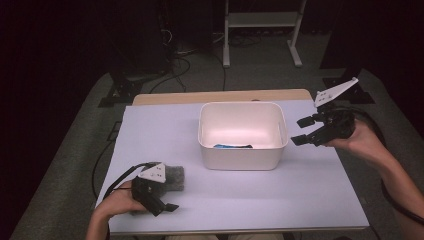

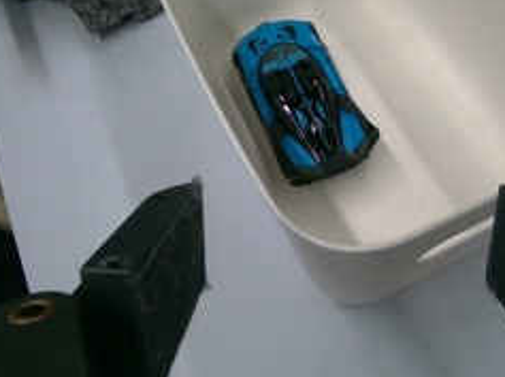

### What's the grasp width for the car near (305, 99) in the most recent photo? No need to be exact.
6 cm.

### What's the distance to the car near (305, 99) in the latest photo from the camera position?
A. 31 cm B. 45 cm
A. 31 cm

